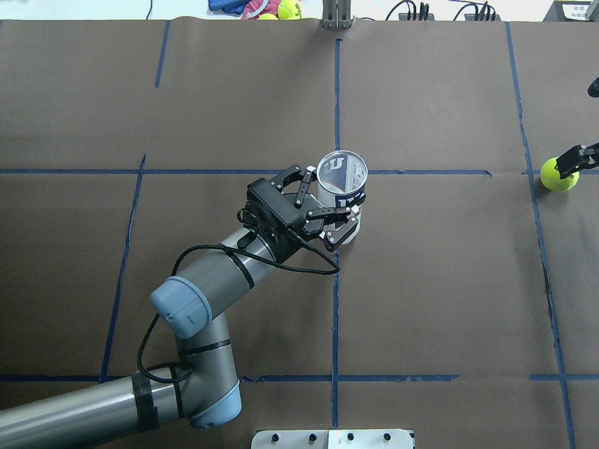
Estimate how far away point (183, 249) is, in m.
0.83
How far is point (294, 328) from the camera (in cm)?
78.7
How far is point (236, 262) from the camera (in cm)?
55.7
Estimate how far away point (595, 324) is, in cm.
79.2
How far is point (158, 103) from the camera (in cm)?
94.9
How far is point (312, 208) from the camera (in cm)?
64.3
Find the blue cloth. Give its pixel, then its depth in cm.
(236, 7), 117.3 cm
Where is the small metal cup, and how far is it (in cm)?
(597, 8), 107.3 cm
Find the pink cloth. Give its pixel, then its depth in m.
(251, 7), 1.167 m
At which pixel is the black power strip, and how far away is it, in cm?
(405, 11), 114.9 cm
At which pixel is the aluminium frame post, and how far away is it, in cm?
(336, 14), 99.2 cm
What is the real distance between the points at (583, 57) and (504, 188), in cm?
40.4
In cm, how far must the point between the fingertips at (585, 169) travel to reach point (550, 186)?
8.4
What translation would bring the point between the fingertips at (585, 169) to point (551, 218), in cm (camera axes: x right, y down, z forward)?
-2.7, 8.8, 7.1
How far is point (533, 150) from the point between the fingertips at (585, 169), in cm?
14.7
